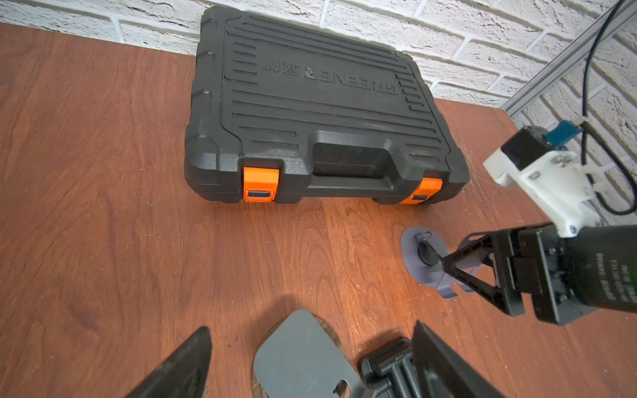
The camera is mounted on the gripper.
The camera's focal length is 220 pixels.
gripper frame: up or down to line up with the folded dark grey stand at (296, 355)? down
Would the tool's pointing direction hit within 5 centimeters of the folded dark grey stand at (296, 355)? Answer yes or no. No
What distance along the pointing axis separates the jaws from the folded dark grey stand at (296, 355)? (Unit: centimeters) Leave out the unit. 6.0
